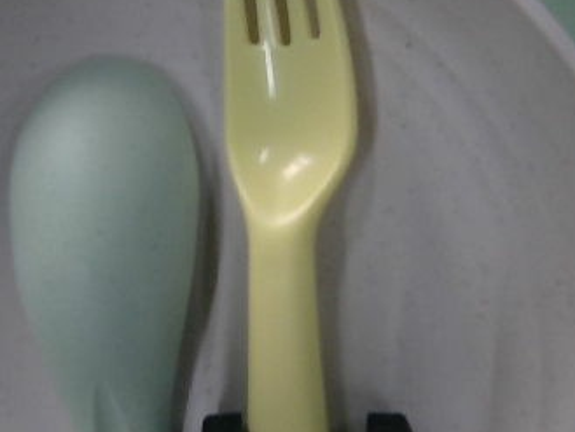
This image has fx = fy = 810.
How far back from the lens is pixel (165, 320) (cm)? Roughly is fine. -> 15 centimetres.
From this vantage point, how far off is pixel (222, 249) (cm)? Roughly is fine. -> 15 centimetres.
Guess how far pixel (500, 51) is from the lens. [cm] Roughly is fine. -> 13 centimetres.
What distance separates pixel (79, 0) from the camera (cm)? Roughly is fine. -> 15 centimetres.
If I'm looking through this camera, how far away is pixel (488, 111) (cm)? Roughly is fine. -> 14 centimetres.
